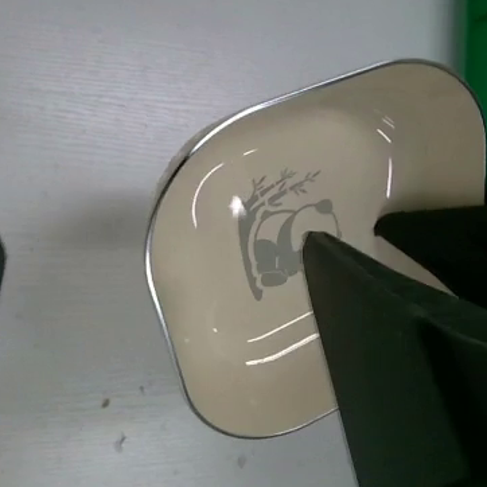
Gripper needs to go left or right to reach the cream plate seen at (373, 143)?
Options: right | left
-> right
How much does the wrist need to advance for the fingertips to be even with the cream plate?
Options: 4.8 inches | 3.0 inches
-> 3.0 inches
